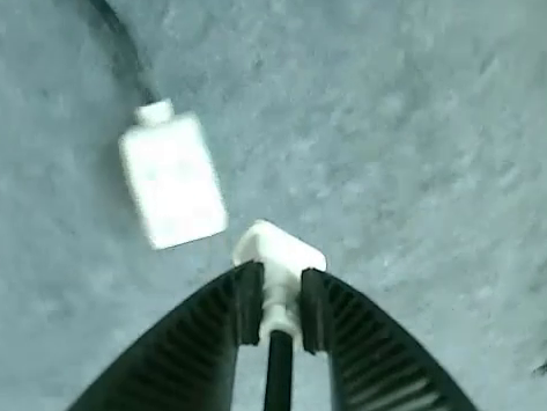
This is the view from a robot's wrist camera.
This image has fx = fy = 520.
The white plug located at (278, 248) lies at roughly 141 millimeters from the camera.
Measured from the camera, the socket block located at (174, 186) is 208 millimeters away.
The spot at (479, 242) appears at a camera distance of 239 millimeters.
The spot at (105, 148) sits 223 millimeters from the camera.
